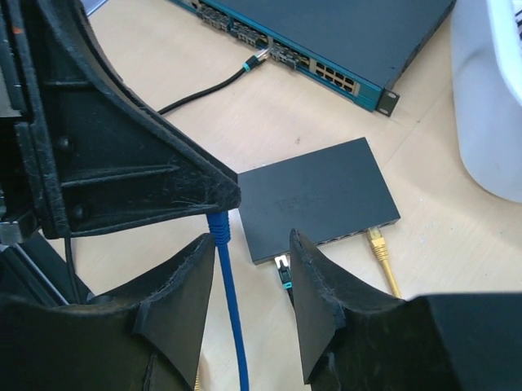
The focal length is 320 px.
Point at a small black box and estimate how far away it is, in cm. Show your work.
Position in the image: (314, 195)
Endpoints: (241, 221), (382, 177)
Apparent span = √((382 - 241)² + (221 - 177)²) = 148 px
Physical span ≈ 15.5 cm
Depth = focal length × physical span / apparent span = 320 × 15.5 / 148 = 33.5 cm
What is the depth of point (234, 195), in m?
0.16
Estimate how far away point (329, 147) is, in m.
0.36
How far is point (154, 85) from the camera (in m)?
0.44
